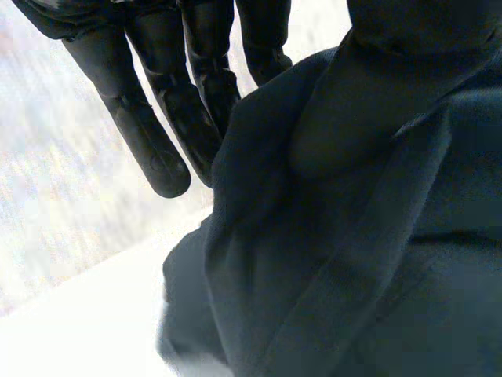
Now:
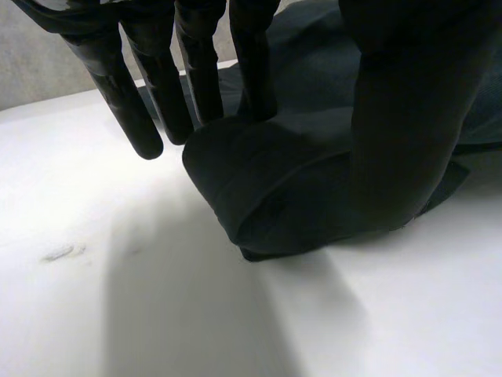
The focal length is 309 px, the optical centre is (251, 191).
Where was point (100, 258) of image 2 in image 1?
out of view
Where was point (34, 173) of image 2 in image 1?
out of view
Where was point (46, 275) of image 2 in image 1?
out of view
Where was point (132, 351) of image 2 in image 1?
out of view
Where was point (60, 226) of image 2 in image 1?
out of view
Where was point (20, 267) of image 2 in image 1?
out of view
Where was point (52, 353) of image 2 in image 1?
out of view
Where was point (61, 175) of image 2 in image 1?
out of view
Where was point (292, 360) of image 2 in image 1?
out of view
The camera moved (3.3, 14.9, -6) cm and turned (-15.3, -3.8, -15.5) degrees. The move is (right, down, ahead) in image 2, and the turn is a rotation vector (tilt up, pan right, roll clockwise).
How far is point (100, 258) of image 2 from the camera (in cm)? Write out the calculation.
Match in image 1: out of view, so can't triangulate
Depth by eye ≈ 18.5 cm
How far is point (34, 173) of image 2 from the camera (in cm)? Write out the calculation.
Match in image 1: out of view, so can't triangulate
Depth by eye ≈ 31.0 cm
